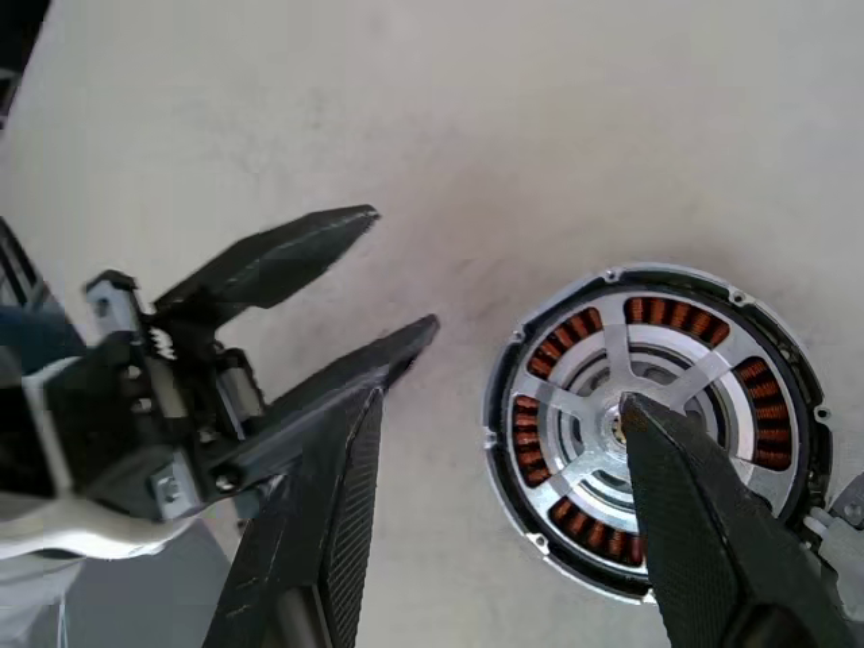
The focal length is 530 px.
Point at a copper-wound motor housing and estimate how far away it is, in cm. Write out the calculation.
Location: (670, 334)
Opposite edges: (500, 496), (802, 350)
Size in pixels = sqrt((802 - 500)**2 + (496 - 350)**2) = 335 px
Real size ~ 9.1 cm
Depth = focal length * real size / size in pixels = 530 * 9.1 / 335 = 14.4 cm
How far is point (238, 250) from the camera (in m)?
0.158
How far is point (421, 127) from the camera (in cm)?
24.2
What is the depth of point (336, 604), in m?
0.064
